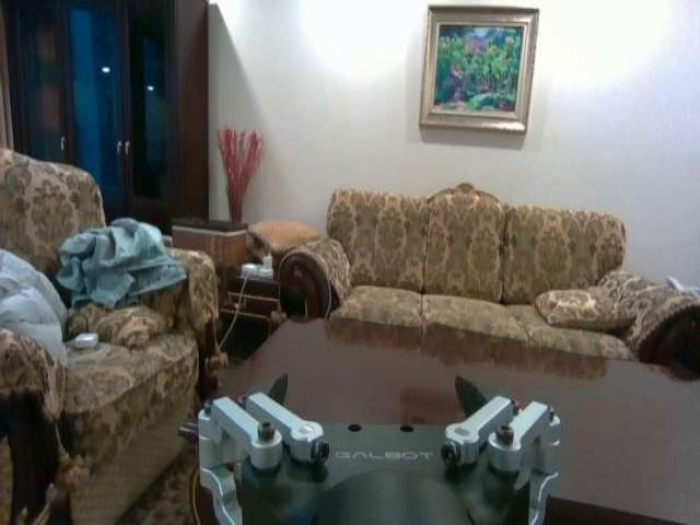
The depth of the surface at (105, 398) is 1.10 m.
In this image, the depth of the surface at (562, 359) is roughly 1.48 m.
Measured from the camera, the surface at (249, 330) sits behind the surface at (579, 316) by 0.36 m.
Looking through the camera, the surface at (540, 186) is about 2.72 m away.
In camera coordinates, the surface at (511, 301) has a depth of 2.46 m.
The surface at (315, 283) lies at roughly 2.12 m from the camera.
